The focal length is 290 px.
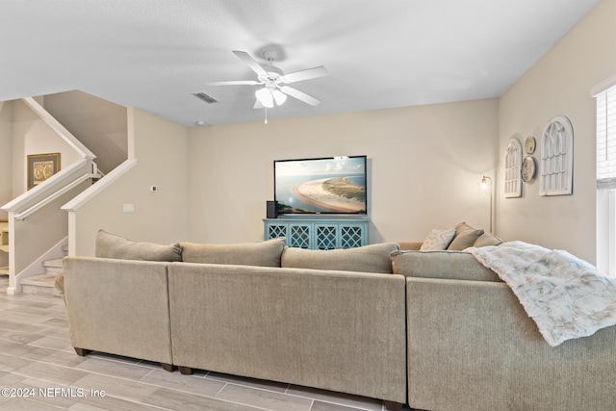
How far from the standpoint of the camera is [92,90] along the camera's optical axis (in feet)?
12.0

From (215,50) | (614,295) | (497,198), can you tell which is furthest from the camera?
(497,198)

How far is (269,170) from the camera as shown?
5.07 meters

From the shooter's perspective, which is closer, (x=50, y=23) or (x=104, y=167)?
(x=50, y=23)

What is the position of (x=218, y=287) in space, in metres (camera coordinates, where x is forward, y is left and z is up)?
(1.84, 0.57, -0.52)

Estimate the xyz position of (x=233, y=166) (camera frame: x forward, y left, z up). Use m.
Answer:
(5.27, 1.35, 0.70)

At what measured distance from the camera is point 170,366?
1.99 m

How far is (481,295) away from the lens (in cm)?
147

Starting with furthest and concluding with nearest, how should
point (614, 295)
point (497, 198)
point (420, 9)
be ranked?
point (497, 198) > point (420, 9) > point (614, 295)

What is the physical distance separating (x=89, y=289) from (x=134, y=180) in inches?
104

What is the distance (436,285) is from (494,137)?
350cm

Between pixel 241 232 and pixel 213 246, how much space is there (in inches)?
128

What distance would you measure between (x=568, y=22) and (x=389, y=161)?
8.11 ft

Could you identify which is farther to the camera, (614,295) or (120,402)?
(120,402)

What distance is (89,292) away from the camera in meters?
2.12

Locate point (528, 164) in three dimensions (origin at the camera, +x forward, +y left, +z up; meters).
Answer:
(3.08, -2.34, 0.44)

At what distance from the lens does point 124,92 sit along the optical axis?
3.72 meters

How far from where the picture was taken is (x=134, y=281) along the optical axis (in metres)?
1.99

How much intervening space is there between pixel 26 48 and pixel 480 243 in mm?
4265

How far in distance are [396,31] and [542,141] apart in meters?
1.80

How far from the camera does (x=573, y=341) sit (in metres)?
1.37

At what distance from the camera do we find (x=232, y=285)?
1.81 m

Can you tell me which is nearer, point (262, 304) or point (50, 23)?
point (262, 304)
